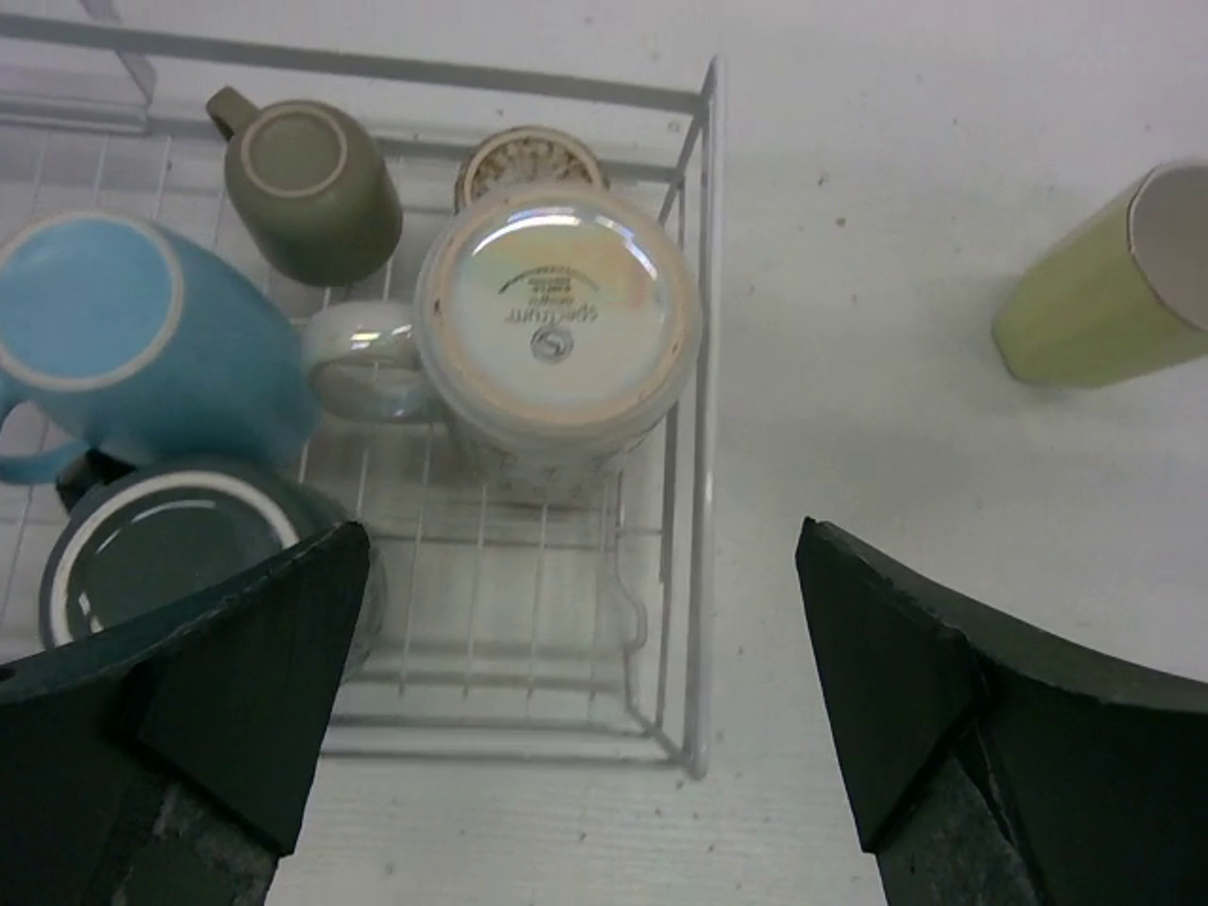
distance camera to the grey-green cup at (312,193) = 27.8 cm
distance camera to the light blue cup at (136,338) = 21.1 cm
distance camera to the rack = 35.2 cm
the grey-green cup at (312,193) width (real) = 5.9 cm
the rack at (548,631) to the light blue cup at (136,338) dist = 21.2 cm
